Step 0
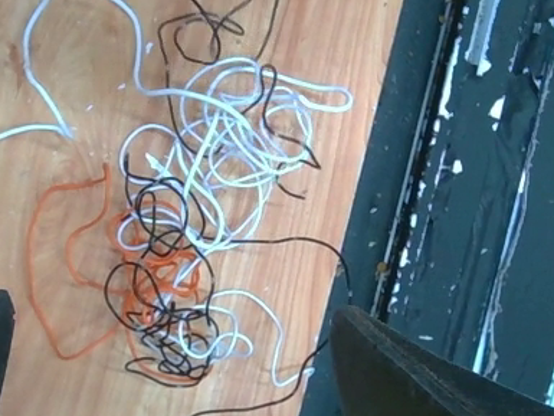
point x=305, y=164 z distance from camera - 14.5 inches.
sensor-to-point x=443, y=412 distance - 3.5 inches.
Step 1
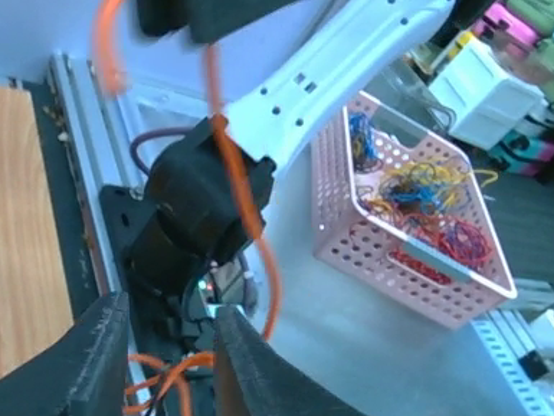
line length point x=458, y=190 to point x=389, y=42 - 16.4 inches.
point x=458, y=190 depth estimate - 33.2 inches.
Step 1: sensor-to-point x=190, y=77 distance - 31.1 inches.
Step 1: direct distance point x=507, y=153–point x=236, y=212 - 130.6 inches.
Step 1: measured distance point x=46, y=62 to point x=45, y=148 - 6.4 inches.
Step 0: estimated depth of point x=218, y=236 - 13.8 inches.
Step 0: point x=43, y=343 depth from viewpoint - 12.7 inches.
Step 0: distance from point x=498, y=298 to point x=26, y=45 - 12.4 inches.
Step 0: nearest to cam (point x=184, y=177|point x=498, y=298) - Point x=184, y=177.
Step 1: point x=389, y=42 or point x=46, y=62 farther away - Point x=46, y=62.
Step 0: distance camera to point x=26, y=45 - 12.5 inches.
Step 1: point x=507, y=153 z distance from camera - 137.9 inches.
